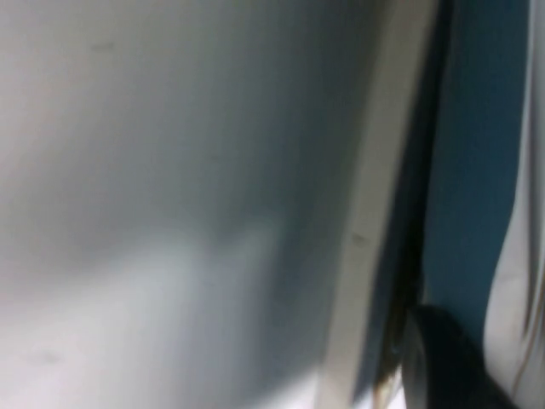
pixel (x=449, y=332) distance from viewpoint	9.6 centimetres
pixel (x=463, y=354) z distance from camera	8.8 centimetres
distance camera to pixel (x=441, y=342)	9.2 centimetres
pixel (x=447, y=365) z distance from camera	8.5 centimetres
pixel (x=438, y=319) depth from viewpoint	10.2 centimetres
